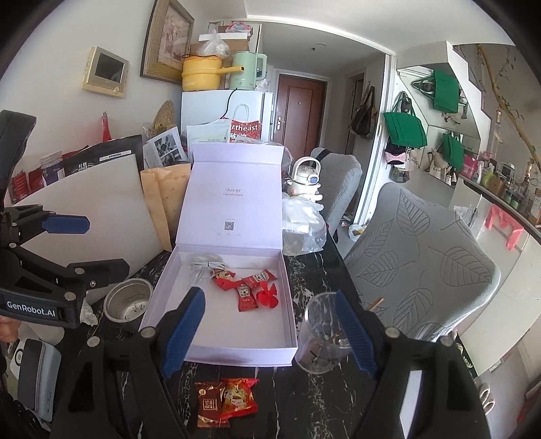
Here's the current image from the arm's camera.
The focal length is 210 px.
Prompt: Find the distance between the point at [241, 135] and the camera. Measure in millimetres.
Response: 1010

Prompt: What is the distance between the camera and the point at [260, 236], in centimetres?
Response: 42.8

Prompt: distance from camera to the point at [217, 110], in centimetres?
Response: 95.6

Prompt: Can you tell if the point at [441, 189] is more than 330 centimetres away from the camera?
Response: no

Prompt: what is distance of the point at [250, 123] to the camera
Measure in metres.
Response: 0.997

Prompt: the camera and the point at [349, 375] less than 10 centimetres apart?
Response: no

